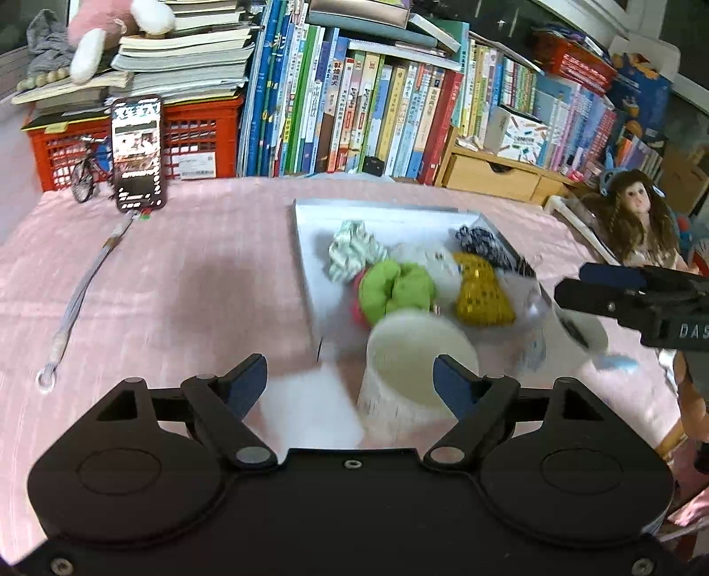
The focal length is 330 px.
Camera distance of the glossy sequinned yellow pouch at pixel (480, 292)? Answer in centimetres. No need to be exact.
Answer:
Approx. 34 centimetres.
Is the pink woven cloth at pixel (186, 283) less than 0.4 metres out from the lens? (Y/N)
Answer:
Y.
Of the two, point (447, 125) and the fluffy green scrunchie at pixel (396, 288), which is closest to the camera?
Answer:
The fluffy green scrunchie at pixel (396, 288).
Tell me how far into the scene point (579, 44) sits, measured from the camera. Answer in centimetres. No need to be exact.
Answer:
Approx. 44 centimetres.
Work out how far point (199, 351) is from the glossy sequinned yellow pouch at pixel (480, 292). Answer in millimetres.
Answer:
Approx. 283 millimetres.
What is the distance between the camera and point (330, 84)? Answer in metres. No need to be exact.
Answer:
Approx. 0.45 metres.
